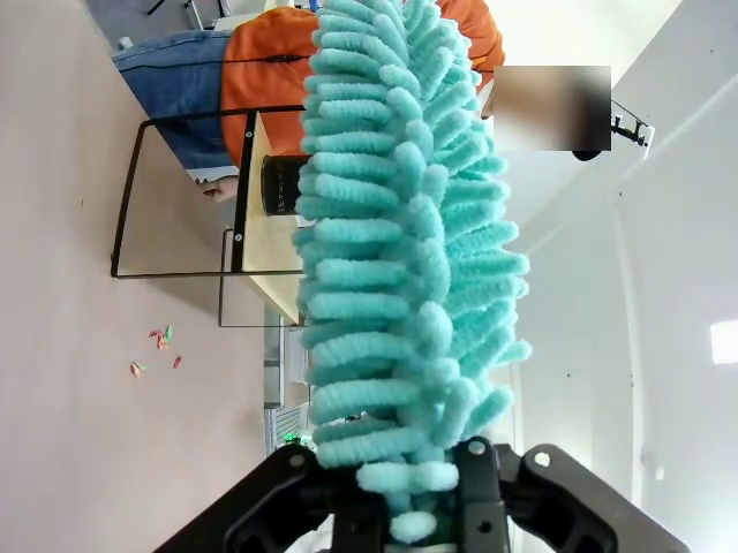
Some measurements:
What's the distance from my viewpoint to the worktop at (69, 381)? Report lengths in cm.
33.3 centimetres
Which one's nearer, the spot at pixel (671, 300) or the shelf at (260, 220)?
the shelf at (260, 220)
Guess how far the spot at pixel (203, 225) is from the lens. Report lengths in cm.
76.3 centimetres
I'd like the distance from the camera to the spot at pixel (627, 22). Report lengths in cm.
221.4 centimetres
Report the depth value at the spot at pixel (688, 433). Report lengths in cm.
209.3 centimetres
